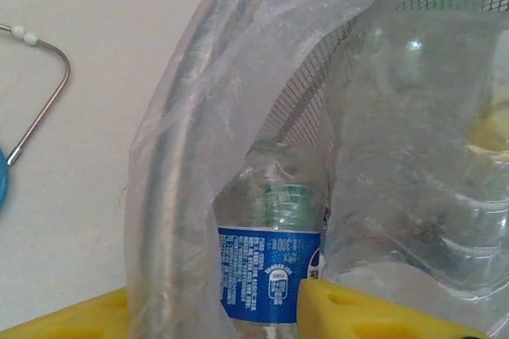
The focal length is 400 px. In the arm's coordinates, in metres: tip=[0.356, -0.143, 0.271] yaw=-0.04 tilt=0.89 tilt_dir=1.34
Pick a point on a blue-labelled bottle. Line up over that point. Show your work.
Blue-labelled bottle: pixel (269, 269)
Spot straight below the gripper: (161, 319)
Gap right in the picture: about 0.040 m
Gap up in the picture: about 0.019 m
Picture right, in the arm's axes = (cos(yaw), sin(yaw)) = (cos(-0.04), sin(-0.04)) = (0.999, -0.040)
Picture up, in the arm's axes = (-sin(yaw), cos(yaw)) = (0.040, 0.999)
Move = gap right * picture right + gap up * picture up = 0.040 * (0.999, -0.040) + 0.019 * (0.040, 0.999) = (0.041, 0.017) m
Goal = tip + move = (0.356, -0.143) + (0.041, 0.017) = (0.397, -0.126) m
Distance to move = sqrt(0.041^2 + 0.017^2) = 0.044 m
Lined up already (within 0.02 m)? 0.044 >= 0.02, so no
